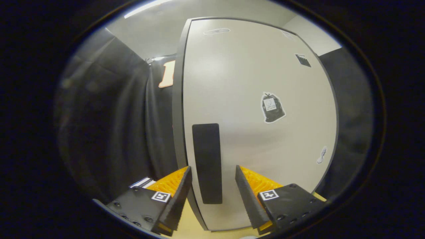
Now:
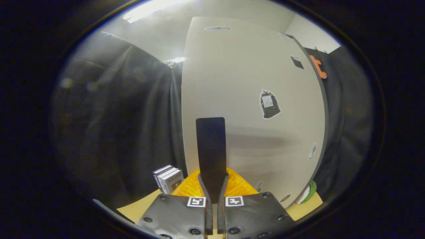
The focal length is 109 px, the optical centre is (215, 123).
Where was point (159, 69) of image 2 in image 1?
[136, 65]
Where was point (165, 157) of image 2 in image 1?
[142, 167]
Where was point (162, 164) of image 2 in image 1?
[140, 176]
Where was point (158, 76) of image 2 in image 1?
[134, 72]
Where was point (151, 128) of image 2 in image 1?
[123, 133]
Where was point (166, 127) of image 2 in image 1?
[140, 132]
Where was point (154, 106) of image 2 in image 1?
[127, 107]
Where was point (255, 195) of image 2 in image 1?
on the gripper
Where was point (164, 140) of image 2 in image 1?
[138, 146]
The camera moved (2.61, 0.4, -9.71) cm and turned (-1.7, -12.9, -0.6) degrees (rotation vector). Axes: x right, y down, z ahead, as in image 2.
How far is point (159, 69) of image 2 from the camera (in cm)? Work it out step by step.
Match in image 1: (136, 65)
Lens distortion: too large to triangulate
Depth ~ 78.5 cm
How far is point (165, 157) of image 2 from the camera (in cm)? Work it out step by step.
Match in image 1: (142, 167)
Lens distortion: too large to triangulate
Depth ~ 80.9 cm
